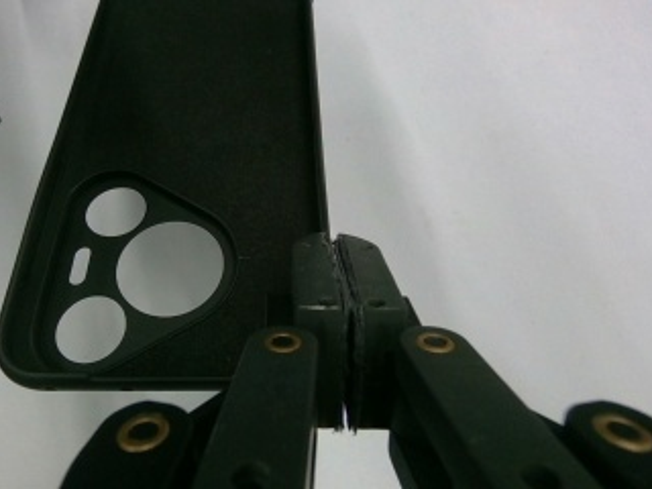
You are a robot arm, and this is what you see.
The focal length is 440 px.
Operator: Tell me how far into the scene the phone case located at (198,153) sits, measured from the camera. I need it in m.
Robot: 0.120 meters
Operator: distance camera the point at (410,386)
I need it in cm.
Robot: 6.7 centimeters
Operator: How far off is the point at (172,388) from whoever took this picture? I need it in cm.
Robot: 8.5 centimeters
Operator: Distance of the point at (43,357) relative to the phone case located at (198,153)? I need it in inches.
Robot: 2.5 inches
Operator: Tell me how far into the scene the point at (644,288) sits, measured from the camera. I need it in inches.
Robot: 9.5 inches
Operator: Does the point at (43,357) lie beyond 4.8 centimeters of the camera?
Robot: yes
